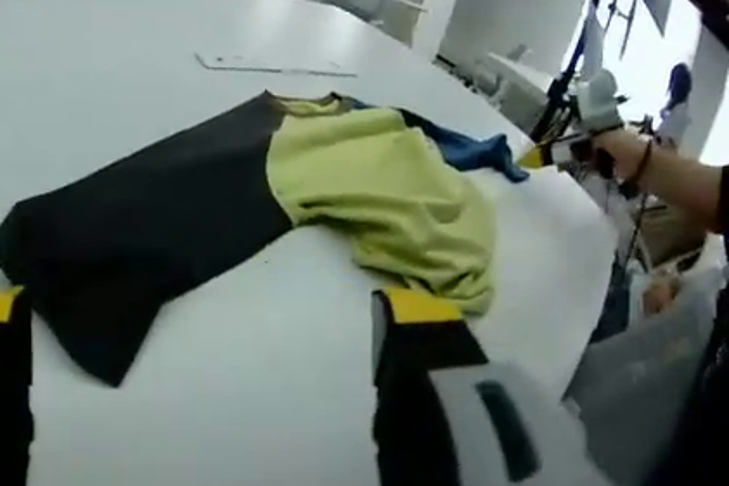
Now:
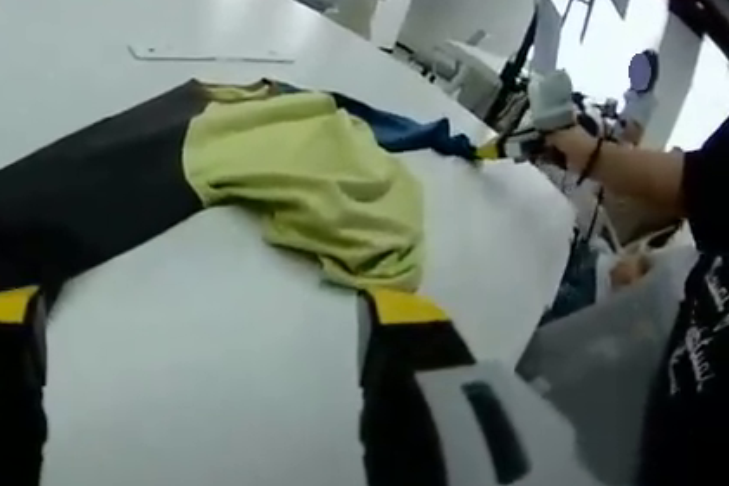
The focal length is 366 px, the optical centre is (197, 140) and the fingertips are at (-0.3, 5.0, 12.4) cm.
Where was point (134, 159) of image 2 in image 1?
[219, 175]
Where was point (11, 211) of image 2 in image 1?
[91, 228]
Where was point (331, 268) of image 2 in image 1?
[418, 289]
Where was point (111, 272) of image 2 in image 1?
[206, 293]
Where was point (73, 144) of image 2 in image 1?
[156, 156]
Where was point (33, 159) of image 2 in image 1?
[112, 172]
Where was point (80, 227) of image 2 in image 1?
[167, 246]
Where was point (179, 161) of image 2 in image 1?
[264, 178]
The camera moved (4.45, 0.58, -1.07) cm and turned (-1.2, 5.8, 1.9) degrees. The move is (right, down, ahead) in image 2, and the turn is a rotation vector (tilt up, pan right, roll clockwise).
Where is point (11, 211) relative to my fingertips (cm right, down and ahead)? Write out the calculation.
In image 1: (91, 228)
Lens distortion: too large to triangulate
Depth ≈ 24.0 cm
Right of the camera ≈ -13.6 cm
Down from the camera ≈ 5.2 cm
From the fingertips = (right, down, depth) - fingertips = (-13.6, 5.2, 24.0) - (-0.3, 5.0, 12.4) = (-13.3, 0.2, 11.6) cm
Would the fingertips close on that exact spot? no
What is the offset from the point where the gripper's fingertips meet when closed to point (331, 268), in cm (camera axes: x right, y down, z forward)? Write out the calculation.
In image 1: (418, 289)
Lens distortion: too large to triangulate
Depth ≈ 24.9 cm
Right of the camera ≈ 10.1 cm
Down from the camera ≈ 9.5 cm
From the fingertips = (right, down, depth) - fingertips = (10.1, 9.5, 24.9) - (-0.3, 5.0, 12.4) = (10.4, 4.5, 12.5) cm
Would the fingertips close on that exact spot? no
